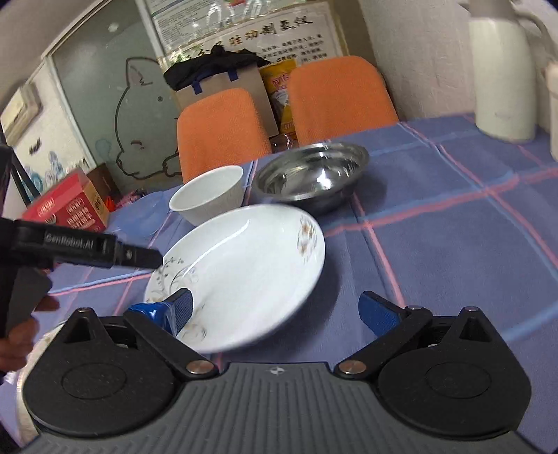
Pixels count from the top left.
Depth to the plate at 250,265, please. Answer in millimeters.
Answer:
Close to 260 mm.
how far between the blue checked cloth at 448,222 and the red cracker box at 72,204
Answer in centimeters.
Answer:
approx 66.3 cm
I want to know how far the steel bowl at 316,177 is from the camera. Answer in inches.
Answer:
Close to 13.2 in.
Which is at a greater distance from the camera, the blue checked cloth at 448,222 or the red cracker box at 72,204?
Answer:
The farther one is the red cracker box.
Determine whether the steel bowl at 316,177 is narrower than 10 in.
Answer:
yes
